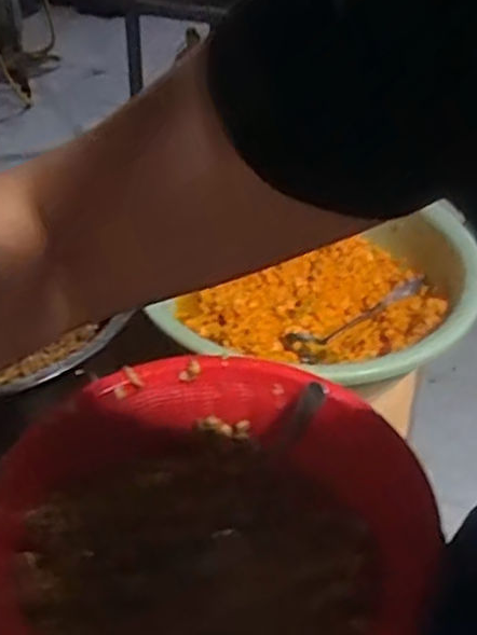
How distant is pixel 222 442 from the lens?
661 mm

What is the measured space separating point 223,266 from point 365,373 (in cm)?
37.4

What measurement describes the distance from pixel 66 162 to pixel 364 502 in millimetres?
377

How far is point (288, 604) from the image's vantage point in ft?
1.72

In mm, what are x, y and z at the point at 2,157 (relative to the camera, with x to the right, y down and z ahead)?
(-840, -561, 2730)

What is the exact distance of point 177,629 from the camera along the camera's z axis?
51.4cm

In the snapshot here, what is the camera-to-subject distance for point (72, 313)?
1.086 feet

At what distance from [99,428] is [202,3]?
1.61m

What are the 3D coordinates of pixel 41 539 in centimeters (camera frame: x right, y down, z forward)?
(-15.2, 17.1, 55.5)

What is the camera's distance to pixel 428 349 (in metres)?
0.69

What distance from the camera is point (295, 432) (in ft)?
2.06

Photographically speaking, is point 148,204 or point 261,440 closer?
point 148,204

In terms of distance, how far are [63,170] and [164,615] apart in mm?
351

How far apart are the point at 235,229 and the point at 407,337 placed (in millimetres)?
503

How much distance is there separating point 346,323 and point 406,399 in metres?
0.11

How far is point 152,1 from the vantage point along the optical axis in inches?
75.57

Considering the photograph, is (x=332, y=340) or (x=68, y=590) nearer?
(x=68, y=590)

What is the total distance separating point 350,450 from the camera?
600 mm

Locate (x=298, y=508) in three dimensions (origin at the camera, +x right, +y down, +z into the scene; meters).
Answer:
(0.049, 0.155, 0.593)

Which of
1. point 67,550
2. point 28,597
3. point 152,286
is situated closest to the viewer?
point 152,286

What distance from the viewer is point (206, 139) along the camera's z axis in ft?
0.90

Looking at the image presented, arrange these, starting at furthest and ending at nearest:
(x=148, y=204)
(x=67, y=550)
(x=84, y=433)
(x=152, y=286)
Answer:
(x=84, y=433)
(x=67, y=550)
(x=152, y=286)
(x=148, y=204)

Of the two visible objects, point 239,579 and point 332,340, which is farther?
point 332,340
